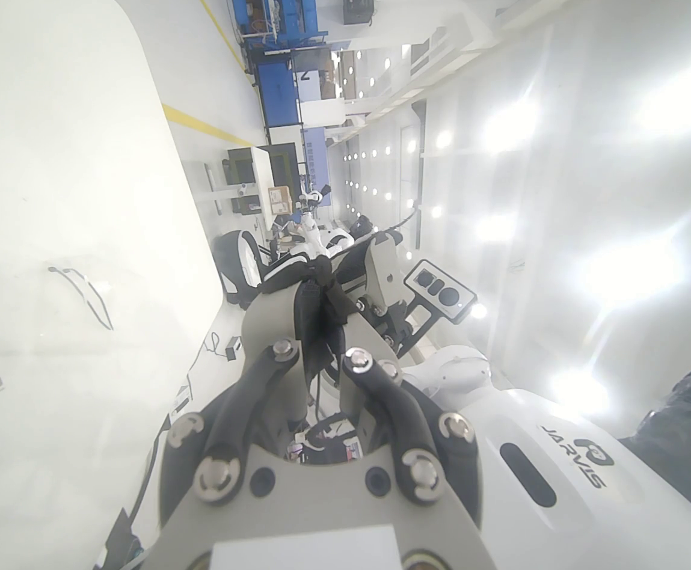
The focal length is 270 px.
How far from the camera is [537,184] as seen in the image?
4208mm

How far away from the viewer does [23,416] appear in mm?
213

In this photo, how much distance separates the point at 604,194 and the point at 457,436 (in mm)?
4764

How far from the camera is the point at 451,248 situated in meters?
5.801

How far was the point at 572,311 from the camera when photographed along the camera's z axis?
154.78 inches

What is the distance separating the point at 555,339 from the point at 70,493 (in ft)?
17.030

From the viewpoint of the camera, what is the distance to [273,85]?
550.5 cm

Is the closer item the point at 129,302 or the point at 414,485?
the point at 414,485

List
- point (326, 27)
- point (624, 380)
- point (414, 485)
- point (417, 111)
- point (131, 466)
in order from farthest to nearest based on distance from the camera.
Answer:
point (417, 111)
point (326, 27)
point (624, 380)
point (131, 466)
point (414, 485)

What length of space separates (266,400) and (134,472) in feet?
1.334

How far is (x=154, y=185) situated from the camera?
0.477 m

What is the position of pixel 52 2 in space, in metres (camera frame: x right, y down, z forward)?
(-0.354, -0.341, 0.307)

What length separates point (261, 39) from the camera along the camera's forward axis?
488.2cm

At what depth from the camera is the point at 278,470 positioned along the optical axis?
63 mm

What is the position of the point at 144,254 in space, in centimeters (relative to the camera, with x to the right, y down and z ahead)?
(-33.1, -5.0, 41.8)

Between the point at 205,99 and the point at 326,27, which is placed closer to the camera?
the point at 205,99

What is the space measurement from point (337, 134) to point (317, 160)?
83.5cm

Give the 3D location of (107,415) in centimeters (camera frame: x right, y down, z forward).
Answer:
(-28.6, 15.7, 29.9)

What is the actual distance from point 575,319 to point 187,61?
5475 mm

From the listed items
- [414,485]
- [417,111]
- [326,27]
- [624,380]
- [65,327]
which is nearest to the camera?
[414,485]

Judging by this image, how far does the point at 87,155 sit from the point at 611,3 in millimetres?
5441

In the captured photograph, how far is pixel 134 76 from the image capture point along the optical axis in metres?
0.459

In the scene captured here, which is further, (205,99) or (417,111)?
(417,111)
